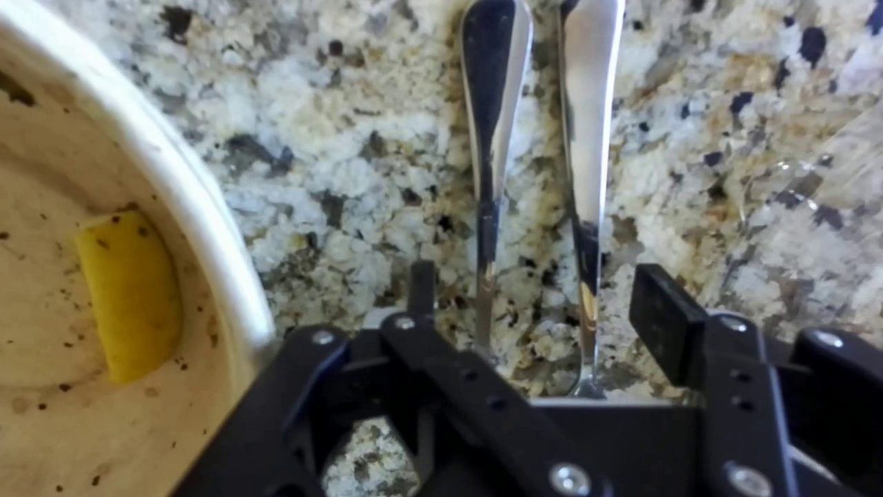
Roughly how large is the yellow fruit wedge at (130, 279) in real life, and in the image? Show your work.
Actual span ≈ 5.3 cm
Opposite edges: (113, 214), (154, 369)
Span in pixels = sqrt((154 - 113)^2 + (369 - 214)^2) = 160 px
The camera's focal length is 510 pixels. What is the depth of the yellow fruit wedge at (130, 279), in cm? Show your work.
Distance from the camera = focal length * actual span / span in pixels = 510 * 5.3 / 160 = 16.9 cm
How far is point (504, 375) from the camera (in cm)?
20.2
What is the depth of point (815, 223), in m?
0.19
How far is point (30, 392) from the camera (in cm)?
18.3
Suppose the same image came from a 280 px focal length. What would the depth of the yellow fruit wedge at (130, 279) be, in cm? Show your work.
Distance from the camera = focal length * actual span / span in pixels = 280 * 5.3 / 160 = 9.3 cm
